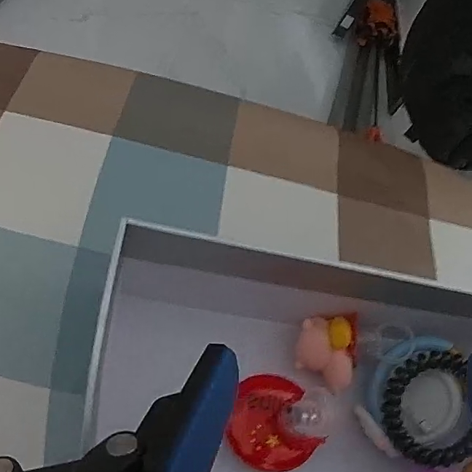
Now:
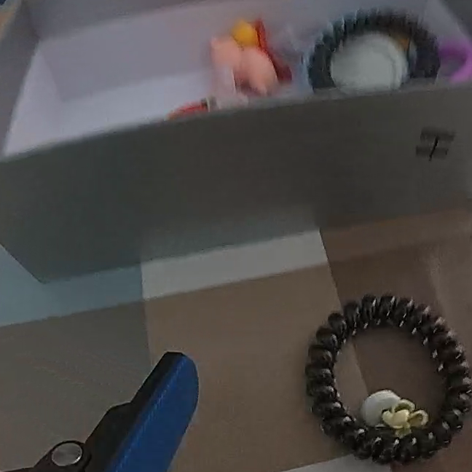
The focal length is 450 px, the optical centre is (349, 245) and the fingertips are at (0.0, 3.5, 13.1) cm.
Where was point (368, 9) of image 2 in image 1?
[447, 350]
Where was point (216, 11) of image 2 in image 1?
[319, 296]
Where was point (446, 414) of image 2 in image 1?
out of view
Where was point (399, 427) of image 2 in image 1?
out of view
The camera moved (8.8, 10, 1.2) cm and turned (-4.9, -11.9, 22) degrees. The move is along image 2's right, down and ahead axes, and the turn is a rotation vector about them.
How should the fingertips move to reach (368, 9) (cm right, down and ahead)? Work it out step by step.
Same point in image 1: (447, 350)
Lens distortion: too large to triangulate
Depth by eye: about 18.2 cm
Right of the camera: about 0.9 cm
Down from the camera: about -10.5 cm
Offset = (right, down, depth) - fingertips = (0.9, -10.5, 18.2) - (0.0, 3.5, 13.1) = (0.9, -14.0, 5.1) cm
Between the fingers? no
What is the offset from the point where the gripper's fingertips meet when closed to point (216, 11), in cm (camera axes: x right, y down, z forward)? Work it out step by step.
Same point in image 1: (319, 296)
Lens distortion: too large to triangulate
Depth by eye: about 16.5 cm
Right of the camera: about -5.6 cm
Down from the camera: about -9.8 cm
Offset = (right, down, depth) - fingertips = (-5.6, -9.8, 16.5) - (0.0, 3.5, 13.1) = (-5.6, -13.3, 3.4) cm
Between the fingers? no
